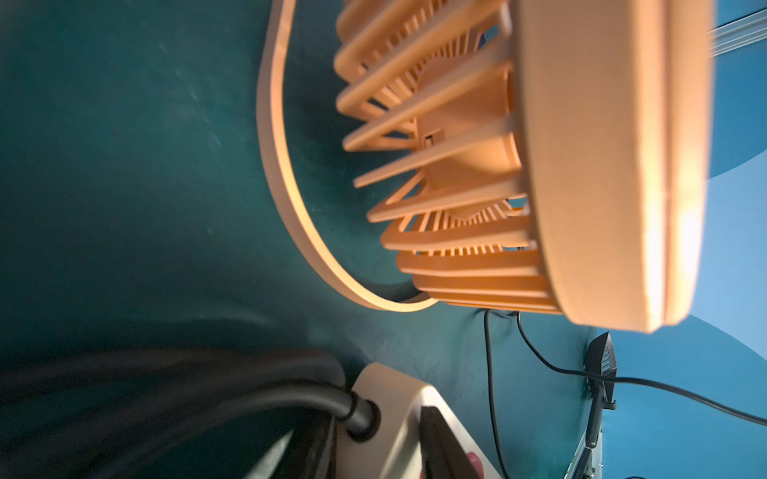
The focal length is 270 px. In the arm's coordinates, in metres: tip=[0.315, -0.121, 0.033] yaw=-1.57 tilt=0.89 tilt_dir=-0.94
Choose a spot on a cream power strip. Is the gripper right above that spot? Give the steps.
Cream power strip: at (398, 398)
Where the gripper would land: (379, 407)
Gap right in the picture ≈ 0.000 m
Gap up in the picture ≈ 0.006 m
Picture right, in the arm's axes = (cos(yaw), sin(yaw)) = (cos(-1.57), sin(-1.57)) = (0.001, -1.000)
Picture up, in the arm's axes = (-sin(yaw), cos(yaw)) = (1.000, 0.001)
Move = gap right * picture right + gap up * picture up = 0.000 * (0.001, -1.000) + 0.006 * (1.000, 0.001) = (0.006, 0.000) m
New position = tip + move = (0.315, -0.121) + (0.006, 0.000) = (0.321, -0.121) m
Length of the move = sqrt(0.006^2 + 0.000^2) = 0.006 m
Lined up (within 0.02 m)? 0.006 < 0.02, so yes
